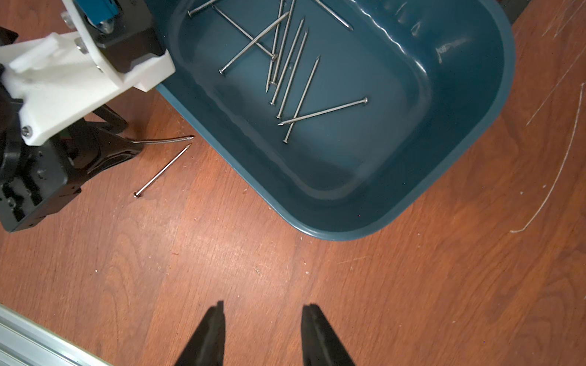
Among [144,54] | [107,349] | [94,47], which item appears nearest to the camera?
[94,47]

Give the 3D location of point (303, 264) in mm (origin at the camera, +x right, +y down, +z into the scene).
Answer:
(8, 68, 226)

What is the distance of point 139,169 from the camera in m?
0.224

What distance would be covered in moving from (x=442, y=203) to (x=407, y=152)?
0.053 meters

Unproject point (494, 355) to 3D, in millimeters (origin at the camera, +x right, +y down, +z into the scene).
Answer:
(166, 133, 226)

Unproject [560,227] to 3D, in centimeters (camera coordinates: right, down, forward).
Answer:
(20.4, 3.2, 21.4)

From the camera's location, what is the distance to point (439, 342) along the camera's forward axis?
8.94 inches

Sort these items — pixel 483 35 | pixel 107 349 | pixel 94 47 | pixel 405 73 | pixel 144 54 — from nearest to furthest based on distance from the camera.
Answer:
1. pixel 94 47
2. pixel 144 54
3. pixel 483 35
4. pixel 405 73
5. pixel 107 349

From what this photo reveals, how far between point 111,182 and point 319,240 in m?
0.205

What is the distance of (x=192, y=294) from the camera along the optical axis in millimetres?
235

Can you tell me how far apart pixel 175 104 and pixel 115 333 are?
0.789 feet

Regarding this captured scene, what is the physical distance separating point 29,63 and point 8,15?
197mm

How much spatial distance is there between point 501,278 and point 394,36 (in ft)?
0.656

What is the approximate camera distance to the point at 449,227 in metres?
0.217

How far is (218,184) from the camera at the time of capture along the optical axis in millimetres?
223

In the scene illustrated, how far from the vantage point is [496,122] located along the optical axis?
209 millimetres

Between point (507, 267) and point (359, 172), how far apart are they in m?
0.137

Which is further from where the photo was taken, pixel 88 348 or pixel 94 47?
pixel 88 348

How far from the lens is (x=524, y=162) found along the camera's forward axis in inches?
8.30

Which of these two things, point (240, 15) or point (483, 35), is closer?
point (483, 35)

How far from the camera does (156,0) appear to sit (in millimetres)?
189

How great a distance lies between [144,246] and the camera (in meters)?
0.232

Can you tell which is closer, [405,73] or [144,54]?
[144,54]
